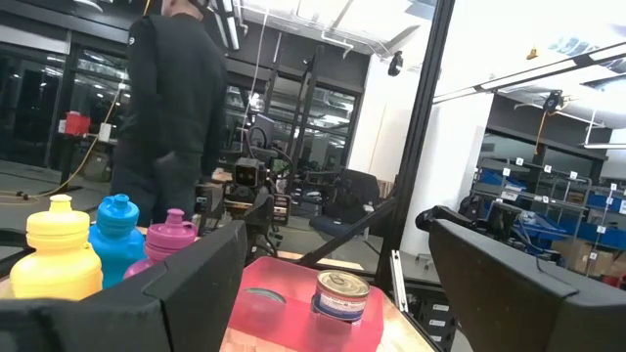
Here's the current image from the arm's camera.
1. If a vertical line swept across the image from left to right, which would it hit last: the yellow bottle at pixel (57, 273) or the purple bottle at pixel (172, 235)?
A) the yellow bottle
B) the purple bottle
B) the purple bottle
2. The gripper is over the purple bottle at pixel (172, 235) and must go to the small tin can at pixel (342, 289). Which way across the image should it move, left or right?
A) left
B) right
B) right
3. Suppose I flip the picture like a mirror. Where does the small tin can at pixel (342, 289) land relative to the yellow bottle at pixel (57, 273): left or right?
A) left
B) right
A) left
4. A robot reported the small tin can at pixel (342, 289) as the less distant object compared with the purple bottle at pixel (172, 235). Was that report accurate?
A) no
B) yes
A) no
